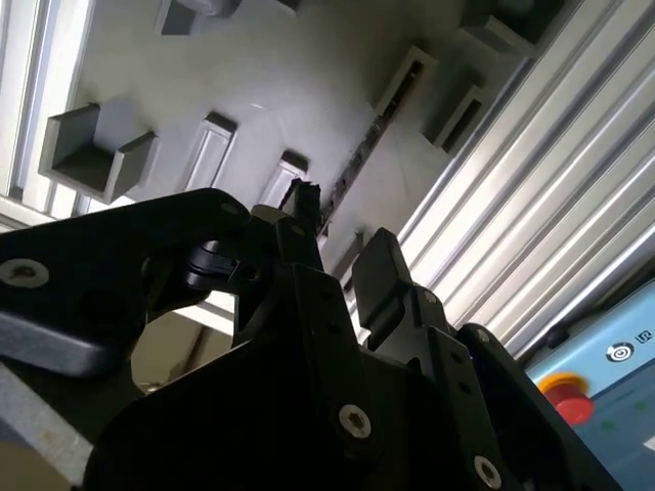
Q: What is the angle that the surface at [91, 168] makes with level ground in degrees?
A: 85°.
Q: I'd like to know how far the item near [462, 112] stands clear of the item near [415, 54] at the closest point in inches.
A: 0.8 inches.
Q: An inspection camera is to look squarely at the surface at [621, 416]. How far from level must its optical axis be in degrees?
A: 89°.
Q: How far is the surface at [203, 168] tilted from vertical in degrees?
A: 82°.
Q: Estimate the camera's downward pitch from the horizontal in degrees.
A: 61°.
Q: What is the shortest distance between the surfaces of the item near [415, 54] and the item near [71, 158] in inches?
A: 4.9 inches.
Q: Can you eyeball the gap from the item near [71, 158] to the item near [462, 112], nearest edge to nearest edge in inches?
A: 6.0 inches.
